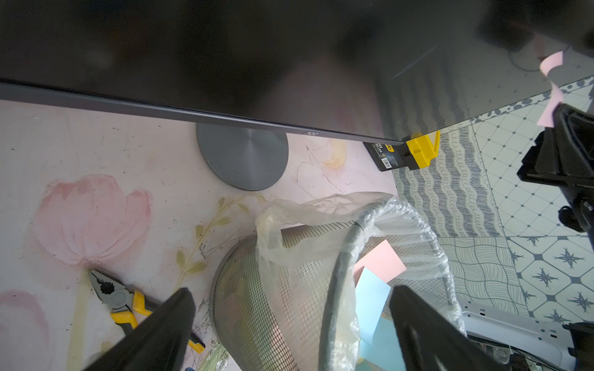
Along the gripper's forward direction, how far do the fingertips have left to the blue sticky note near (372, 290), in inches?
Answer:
4.5in along the approach axis.
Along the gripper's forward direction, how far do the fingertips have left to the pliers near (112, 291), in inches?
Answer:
4.1in along the approach axis.
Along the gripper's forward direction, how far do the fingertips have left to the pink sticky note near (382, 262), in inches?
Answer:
5.2in along the approach axis.
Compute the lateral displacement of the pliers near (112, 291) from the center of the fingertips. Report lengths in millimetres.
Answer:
Probably 215mm to the left.
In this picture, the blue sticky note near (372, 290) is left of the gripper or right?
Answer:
Right, judging by the image.
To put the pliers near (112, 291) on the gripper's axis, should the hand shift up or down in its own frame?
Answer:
Move down.
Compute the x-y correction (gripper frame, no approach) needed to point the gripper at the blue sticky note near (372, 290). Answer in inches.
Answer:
It's 4.0in to the right and 5.7in down.
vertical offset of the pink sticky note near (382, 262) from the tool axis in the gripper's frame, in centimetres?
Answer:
Shift 11.9cm down.
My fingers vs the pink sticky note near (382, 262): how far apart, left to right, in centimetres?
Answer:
11.5cm to the right, approximately.
